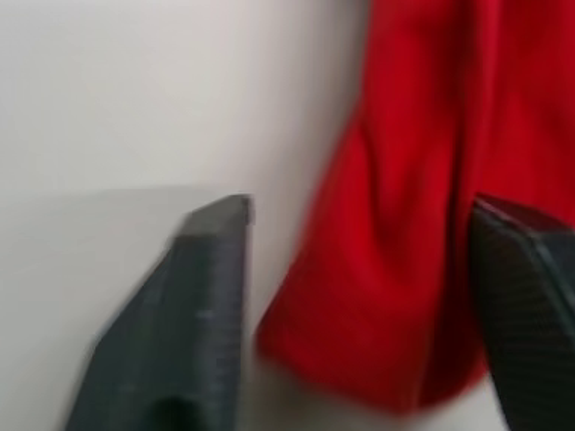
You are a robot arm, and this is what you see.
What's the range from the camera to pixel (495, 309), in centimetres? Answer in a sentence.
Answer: From the viewpoint of this photo, pixel (495, 309) is 8.1 cm away.
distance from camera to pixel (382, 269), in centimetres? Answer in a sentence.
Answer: The z-distance from the camera to pixel (382, 269) is 8.8 cm.
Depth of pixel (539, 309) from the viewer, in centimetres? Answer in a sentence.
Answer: From where the picture was taken, pixel (539, 309) is about 7.0 cm away.
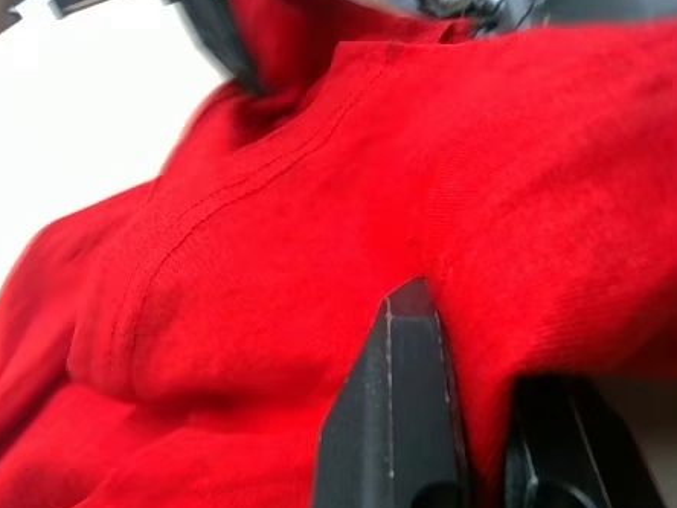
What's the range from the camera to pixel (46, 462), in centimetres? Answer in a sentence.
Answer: From the viewpoint of this photo, pixel (46, 462) is 15.4 cm away.
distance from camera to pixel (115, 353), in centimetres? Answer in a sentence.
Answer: The z-distance from the camera to pixel (115, 353) is 13.9 cm.
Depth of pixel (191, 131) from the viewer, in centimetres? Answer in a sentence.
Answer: From where the picture was taken, pixel (191, 131) is about 23.0 cm away.
